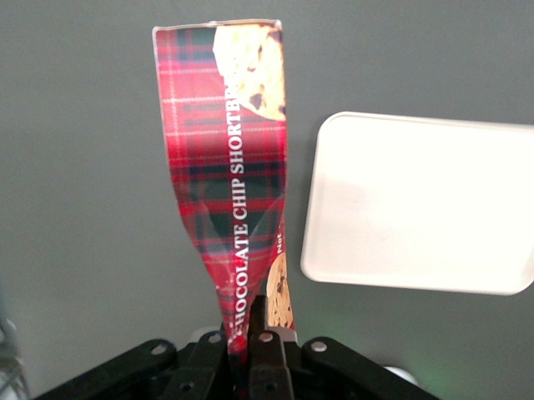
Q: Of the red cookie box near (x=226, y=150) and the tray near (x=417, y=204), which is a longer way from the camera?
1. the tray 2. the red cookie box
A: 1.
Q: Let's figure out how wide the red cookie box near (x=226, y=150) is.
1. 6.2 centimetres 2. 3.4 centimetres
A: 2.
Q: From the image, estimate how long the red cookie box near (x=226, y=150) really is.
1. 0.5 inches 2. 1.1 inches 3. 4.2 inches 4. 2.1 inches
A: 3.
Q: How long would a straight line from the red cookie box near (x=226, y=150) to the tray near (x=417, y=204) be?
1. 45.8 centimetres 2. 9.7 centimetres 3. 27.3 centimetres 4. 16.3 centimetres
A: 1.
